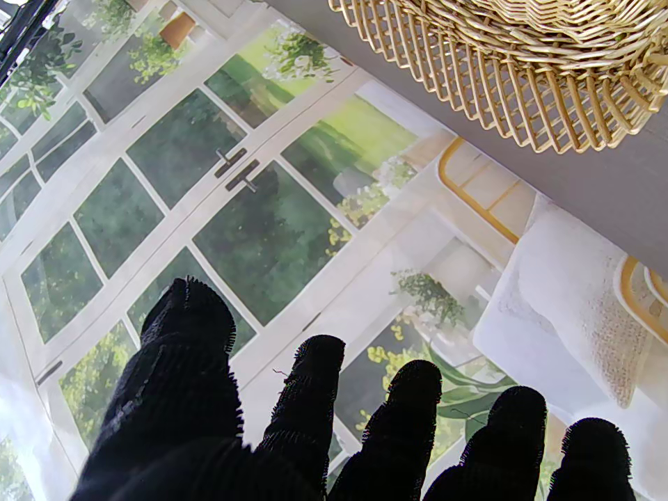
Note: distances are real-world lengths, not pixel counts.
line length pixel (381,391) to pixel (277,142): 447 mm
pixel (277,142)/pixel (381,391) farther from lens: Pixel (277,142)
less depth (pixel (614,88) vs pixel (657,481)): Pixel (614,88)
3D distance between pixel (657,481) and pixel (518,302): 242 mm
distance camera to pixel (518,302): 478 mm
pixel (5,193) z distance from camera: 925 mm
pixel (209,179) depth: 713 mm
